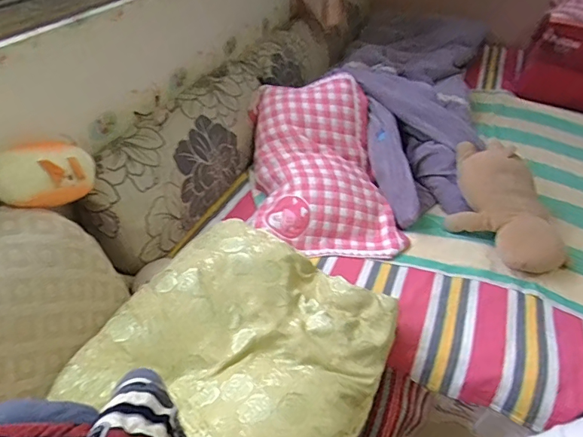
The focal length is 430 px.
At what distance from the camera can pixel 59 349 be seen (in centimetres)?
79.6

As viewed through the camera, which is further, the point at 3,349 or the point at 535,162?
the point at 535,162

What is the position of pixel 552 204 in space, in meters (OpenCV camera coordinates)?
(0.826, -0.044, 1.364)

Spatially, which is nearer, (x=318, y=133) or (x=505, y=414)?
(x=505, y=414)

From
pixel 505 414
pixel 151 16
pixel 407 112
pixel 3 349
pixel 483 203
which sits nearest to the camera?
pixel 3 349

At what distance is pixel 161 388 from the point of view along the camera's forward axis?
564 mm

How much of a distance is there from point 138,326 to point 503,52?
2019mm

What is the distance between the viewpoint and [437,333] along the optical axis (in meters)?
0.975

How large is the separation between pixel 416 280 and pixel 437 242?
209mm

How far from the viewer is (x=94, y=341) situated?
2.658 feet

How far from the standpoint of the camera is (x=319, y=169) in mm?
1232

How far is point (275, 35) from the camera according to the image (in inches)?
62.68

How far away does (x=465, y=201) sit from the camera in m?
1.260

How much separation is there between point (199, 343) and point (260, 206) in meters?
0.486

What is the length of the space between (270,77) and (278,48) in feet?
0.460

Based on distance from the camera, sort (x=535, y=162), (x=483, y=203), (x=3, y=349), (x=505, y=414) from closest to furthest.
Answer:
(x=3, y=349)
(x=505, y=414)
(x=483, y=203)
(x=535, y=162)

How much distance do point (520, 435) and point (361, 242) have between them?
0.572 m

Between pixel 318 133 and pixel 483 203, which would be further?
pixel 318 133

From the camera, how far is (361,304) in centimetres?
90.5

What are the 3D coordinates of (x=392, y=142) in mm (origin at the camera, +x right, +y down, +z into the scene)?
(317, -237, 1348)

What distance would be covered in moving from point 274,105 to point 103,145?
0.554 metres

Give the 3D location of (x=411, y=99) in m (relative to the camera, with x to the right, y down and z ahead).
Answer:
(0.369, -0.367, 1.325)

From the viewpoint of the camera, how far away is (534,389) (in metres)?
0.897
